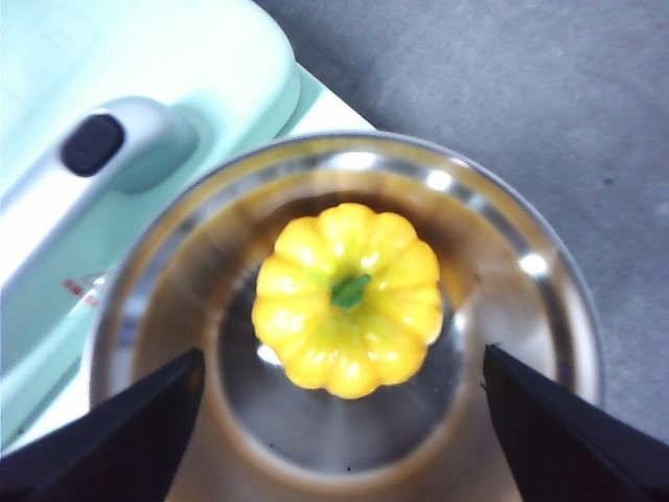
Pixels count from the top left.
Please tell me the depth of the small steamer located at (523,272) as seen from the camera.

About 15.1cm.

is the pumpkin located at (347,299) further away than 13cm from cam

Yes.

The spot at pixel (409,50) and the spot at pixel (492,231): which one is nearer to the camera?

The spot at pixel (492,231).

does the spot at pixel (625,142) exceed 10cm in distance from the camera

Yes.

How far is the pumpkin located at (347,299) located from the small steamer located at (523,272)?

About 6.1cm.

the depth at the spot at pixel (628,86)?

About 29.8cm.

